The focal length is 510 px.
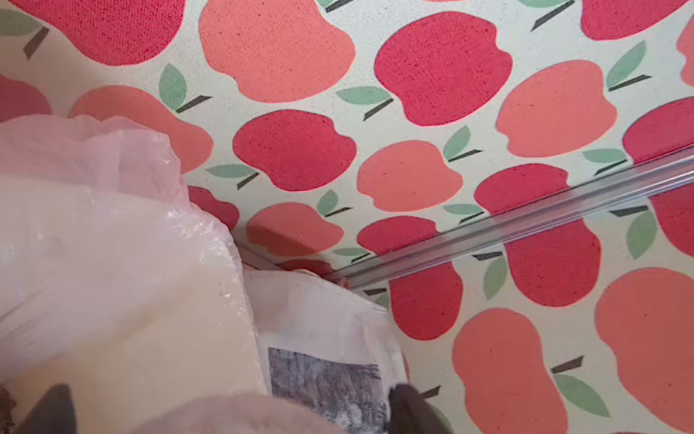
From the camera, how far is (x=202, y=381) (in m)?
0.310

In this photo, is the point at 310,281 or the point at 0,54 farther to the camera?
the point at 310,281

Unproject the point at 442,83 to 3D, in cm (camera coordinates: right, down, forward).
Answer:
(10.9, -15.1, 62.2)

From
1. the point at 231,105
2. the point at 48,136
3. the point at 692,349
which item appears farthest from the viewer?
the point at 692,349

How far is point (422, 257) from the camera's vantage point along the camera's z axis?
3.150ft

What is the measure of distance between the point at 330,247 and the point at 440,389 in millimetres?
260

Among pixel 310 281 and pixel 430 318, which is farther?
pixel 430 318

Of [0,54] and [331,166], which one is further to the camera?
[331,166]

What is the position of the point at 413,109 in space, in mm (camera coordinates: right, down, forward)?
(78, -127, 651)

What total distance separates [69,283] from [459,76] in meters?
0.488

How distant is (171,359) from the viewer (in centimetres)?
32.0

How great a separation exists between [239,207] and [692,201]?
626 millimetres

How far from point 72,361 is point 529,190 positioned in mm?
711

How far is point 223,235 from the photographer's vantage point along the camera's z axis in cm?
30.7

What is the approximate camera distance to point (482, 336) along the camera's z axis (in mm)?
894

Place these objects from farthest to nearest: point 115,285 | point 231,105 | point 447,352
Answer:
point 447,352, point 231,105, point 115,285

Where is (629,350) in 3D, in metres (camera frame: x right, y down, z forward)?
(0.356, 0.152, 0.811)

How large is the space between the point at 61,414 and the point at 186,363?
0.244m

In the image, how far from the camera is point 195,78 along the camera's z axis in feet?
1.681

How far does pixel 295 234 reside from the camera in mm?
860

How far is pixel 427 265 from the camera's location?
3.159ft

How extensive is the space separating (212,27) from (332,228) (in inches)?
18.21

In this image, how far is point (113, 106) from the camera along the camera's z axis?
20.10 inches
